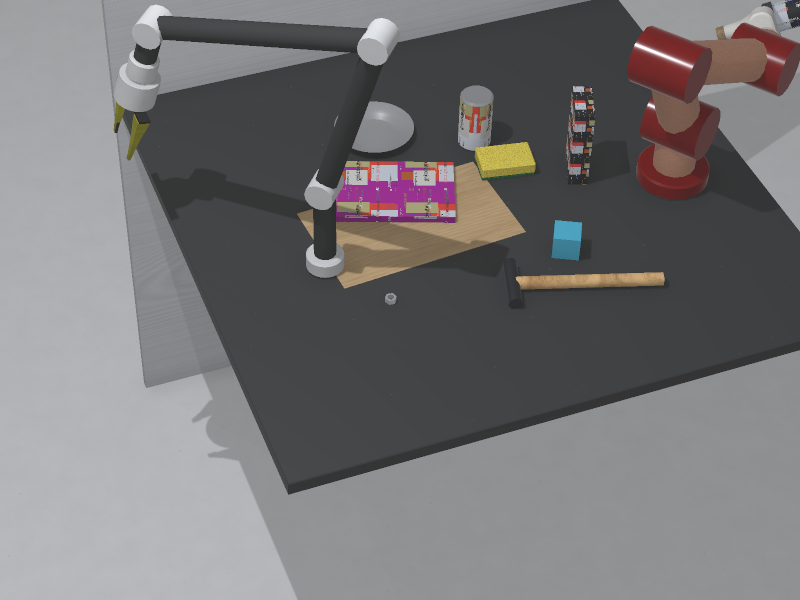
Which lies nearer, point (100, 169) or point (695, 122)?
point (695, 122)

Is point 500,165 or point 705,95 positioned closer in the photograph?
point 500,165

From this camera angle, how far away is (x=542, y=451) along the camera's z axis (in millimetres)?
4368

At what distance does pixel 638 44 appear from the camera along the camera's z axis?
341.5 centimetres

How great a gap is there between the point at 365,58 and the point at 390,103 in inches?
30.24

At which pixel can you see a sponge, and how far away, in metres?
(505, 161), 3.724 metres

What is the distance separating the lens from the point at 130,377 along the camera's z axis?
177.45 inches

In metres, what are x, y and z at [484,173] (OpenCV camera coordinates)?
(0.167, -0.250, 3.712)

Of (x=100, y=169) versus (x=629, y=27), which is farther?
(x=100, y=169)

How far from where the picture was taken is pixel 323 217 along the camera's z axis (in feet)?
11.247

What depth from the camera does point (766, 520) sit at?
13.898ft

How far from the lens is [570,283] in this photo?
3.497 meters

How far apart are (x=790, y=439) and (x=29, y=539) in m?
1.766

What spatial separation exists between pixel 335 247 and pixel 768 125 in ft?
6.932

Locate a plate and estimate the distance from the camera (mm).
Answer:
(383,128), 3829 mm

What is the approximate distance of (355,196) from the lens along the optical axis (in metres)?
3.662

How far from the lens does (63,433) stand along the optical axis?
4377 millimetres

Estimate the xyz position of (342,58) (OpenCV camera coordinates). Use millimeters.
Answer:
(-122, -514, 3998)

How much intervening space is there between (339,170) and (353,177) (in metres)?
0.359
